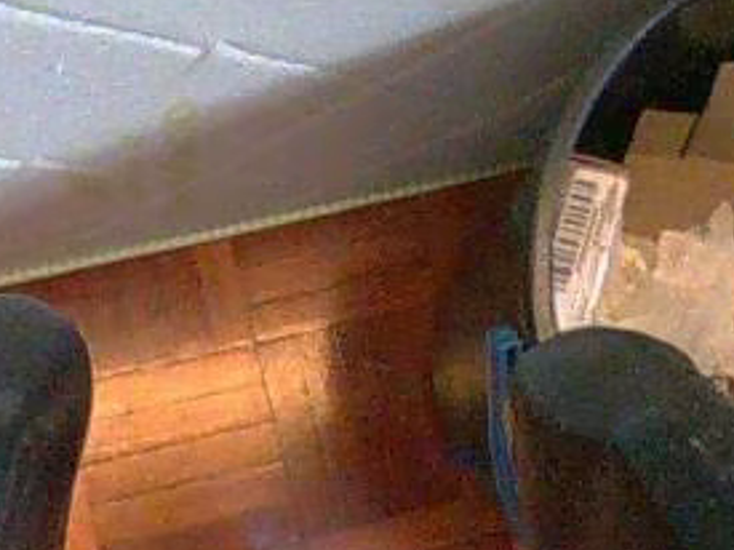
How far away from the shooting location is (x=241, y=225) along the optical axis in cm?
66.8

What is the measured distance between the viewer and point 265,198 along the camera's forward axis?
2.037 feet

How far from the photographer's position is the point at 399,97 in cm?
50.0

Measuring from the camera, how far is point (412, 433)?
0.665 m

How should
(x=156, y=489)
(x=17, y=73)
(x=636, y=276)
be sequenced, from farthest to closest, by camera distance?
(x=156, y=489) → (x=636, y=276) → (x=17, y=73)

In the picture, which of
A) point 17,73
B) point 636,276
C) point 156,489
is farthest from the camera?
point 156,489

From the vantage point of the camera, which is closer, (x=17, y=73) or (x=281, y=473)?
(x=17, y=73)

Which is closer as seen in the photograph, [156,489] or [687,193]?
[687,193]

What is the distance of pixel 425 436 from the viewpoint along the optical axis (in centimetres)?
66.8

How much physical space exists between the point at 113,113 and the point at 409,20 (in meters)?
0.122

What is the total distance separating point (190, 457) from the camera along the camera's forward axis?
0.655 metres

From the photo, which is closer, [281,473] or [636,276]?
[636,276]

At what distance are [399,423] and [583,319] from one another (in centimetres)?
17.8

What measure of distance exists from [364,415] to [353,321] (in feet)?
0.189

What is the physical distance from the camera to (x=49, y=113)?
415mm

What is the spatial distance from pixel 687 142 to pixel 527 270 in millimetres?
147

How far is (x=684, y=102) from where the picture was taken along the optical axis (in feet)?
1.730

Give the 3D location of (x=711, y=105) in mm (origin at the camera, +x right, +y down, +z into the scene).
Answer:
(155, -76, 523)

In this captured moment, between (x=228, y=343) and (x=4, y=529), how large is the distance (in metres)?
0.605

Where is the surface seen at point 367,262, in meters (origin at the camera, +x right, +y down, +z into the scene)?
(-0.002, -0.006, 0.679)

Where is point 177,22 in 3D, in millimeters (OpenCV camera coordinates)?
(-66, -86, 370)

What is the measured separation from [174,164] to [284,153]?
57 mm

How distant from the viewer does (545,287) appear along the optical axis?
42.8 centimetres
